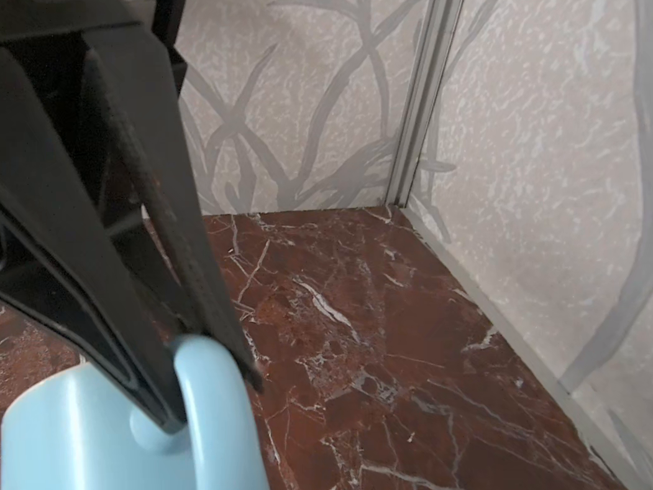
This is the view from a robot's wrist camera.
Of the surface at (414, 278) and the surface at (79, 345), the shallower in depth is the surface at (79, 345).
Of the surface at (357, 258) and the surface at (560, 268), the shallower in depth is the surface at (560, 268).
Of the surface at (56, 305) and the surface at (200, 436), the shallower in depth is the surface at (200, 436).
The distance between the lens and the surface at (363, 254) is 627 mm.
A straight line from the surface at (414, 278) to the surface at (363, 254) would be 76 mm long.
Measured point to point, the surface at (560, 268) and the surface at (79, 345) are 519 mm apart.
